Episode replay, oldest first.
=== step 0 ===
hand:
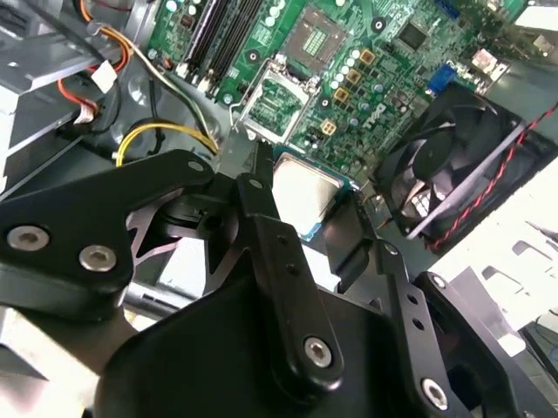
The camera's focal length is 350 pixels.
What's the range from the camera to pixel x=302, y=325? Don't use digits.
Seven centimetres
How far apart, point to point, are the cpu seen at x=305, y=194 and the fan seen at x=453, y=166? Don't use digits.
Twelve centimetres
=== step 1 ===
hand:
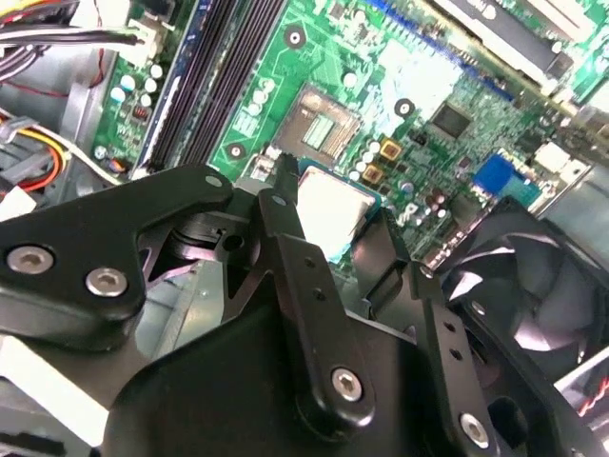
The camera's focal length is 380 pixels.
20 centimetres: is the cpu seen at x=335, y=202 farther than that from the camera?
No
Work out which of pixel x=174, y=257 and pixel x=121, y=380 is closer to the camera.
Pixel x=121, y=380
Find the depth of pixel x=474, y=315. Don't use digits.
Eleven centimetres
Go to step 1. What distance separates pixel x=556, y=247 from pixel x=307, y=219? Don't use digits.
Eleven centimetres
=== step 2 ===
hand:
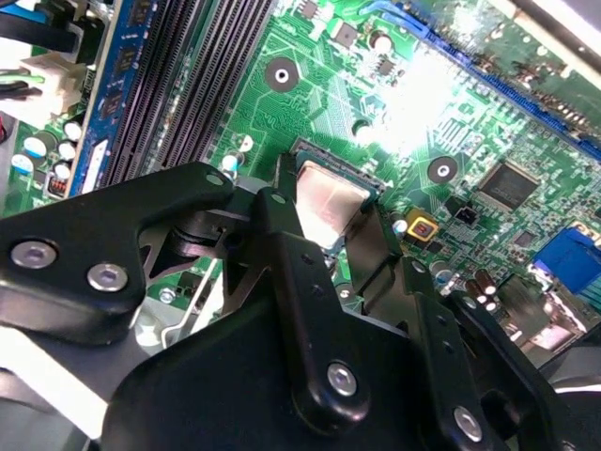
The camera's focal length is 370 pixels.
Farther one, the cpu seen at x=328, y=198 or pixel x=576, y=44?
The cpu seen at x=328, y=198
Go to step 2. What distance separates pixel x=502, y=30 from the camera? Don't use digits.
Seven centimetres
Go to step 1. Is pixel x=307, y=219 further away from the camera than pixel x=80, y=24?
No
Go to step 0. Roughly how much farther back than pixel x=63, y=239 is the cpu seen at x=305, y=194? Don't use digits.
Eight centimetres
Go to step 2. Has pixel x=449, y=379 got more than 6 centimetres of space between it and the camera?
Yes
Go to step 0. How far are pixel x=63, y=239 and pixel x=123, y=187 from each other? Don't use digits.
Two centimetres
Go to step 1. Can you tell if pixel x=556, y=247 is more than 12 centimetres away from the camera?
Yes
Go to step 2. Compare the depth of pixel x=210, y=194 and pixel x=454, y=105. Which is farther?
Pixel x=454, y=105
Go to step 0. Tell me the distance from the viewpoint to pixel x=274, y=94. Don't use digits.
Thirty-one centimetres
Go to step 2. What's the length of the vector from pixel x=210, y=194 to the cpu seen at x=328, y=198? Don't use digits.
Six centimetres
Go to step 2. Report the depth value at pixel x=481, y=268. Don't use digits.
Eighteen centimetres
